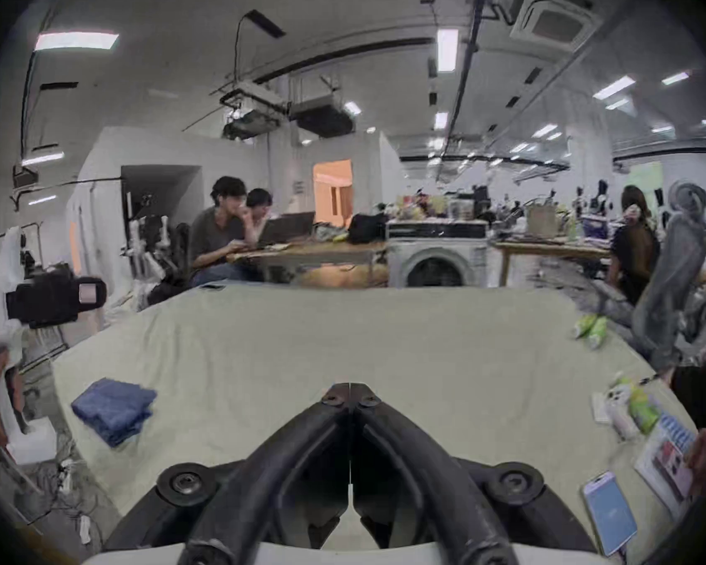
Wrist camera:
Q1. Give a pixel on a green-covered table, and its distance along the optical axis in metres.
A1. (339, 334), 0.69 m

